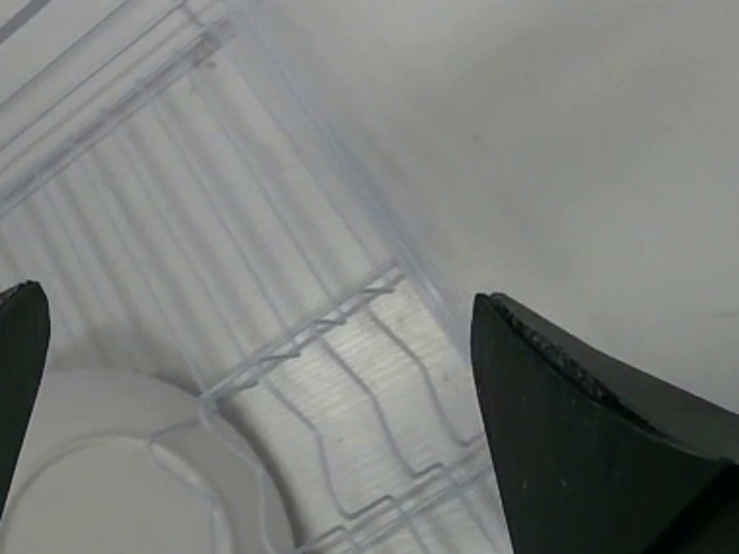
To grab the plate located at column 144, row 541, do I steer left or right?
Left.
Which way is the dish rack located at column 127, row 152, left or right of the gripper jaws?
Left.
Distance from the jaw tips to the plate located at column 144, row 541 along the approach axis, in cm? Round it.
About 2 centimetres.
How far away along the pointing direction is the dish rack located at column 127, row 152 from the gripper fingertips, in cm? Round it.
About 27 centimetres.
